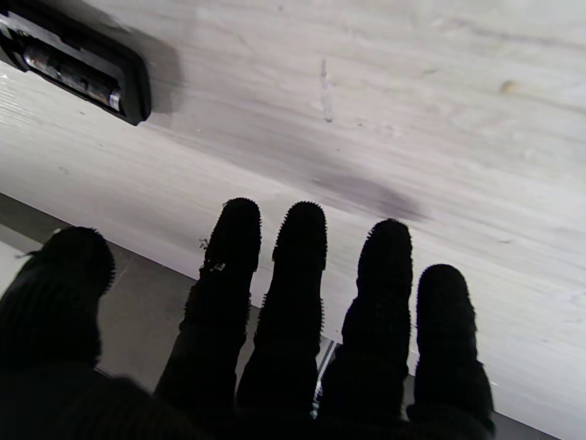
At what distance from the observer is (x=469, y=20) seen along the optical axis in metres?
0.074

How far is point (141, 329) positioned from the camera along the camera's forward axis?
16.00 inches

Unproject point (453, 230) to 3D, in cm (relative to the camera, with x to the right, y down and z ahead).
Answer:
(6.0, 0.4, 13.4)

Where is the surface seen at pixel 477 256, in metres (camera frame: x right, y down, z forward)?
(0.073, 0.015, 0.143)

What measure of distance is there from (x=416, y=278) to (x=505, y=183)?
7.4 centimetres

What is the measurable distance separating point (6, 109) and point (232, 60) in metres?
0.189

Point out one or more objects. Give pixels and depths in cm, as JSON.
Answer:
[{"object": "remote control", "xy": [69, 60], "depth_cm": 11.5}]

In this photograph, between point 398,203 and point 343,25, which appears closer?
point 343,25

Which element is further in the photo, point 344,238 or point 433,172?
point 344,238

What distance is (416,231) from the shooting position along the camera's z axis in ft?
0.470

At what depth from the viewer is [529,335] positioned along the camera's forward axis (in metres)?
0.185

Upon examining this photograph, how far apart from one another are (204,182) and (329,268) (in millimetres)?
92

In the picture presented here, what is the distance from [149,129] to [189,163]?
2.5 centimetres

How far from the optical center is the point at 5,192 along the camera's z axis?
40.6 centimetres

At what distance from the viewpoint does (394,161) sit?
0.375 feet

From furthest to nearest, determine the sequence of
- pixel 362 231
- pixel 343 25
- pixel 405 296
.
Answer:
pixel 362 231
pixel 405 296
pixel 343 25

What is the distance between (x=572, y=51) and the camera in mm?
72

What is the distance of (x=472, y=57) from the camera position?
0.262ft
